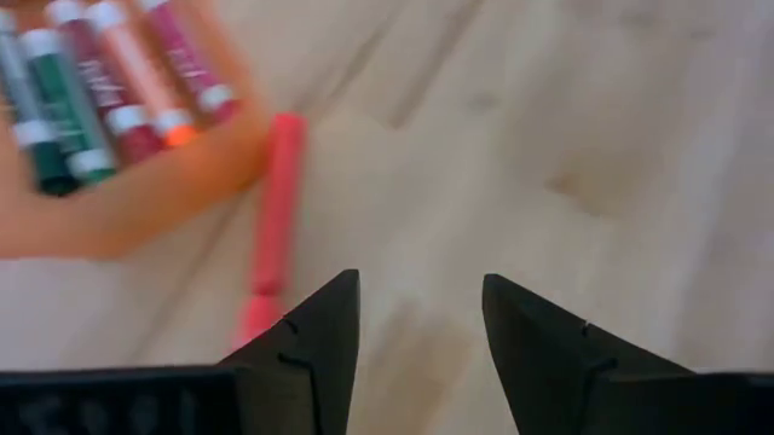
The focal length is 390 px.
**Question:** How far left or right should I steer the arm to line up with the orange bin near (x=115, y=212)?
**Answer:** Left by 12.6 centimetres

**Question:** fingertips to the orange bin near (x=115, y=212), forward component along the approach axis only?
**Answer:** Around 5.8 centimetres

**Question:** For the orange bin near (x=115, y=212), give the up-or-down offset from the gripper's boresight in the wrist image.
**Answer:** Up by 0.3 centimetres

